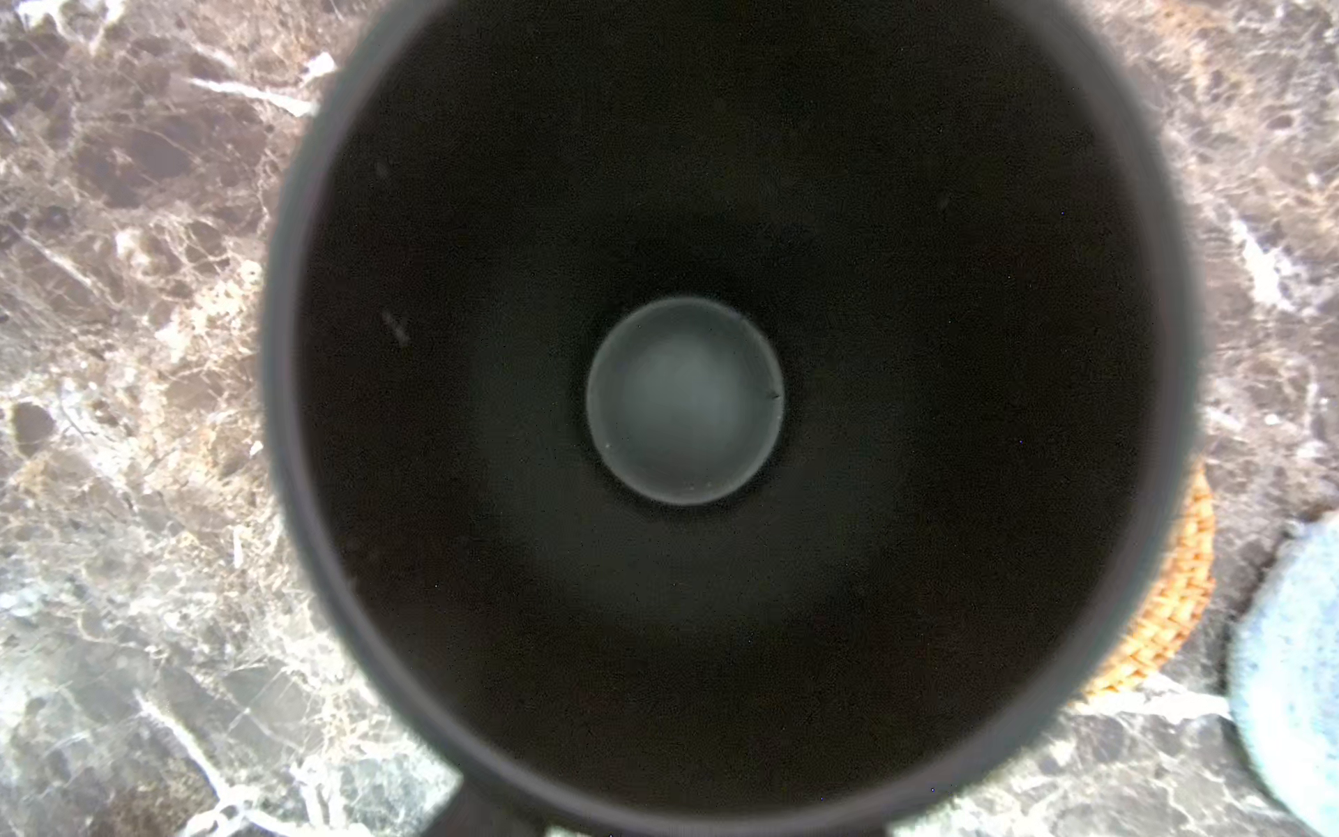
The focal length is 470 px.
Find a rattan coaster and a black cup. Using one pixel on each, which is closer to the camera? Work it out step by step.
Rattan coaster: at (1164, 623), depth: about 13.9 cm
Black cup: at (769, 655), depth: about 6.9 cm
Depths: 6.9 < 13.9
Closer to the camera: black cup
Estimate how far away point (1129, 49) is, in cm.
14.8
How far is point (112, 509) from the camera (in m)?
0.160
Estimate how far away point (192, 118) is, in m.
0.161
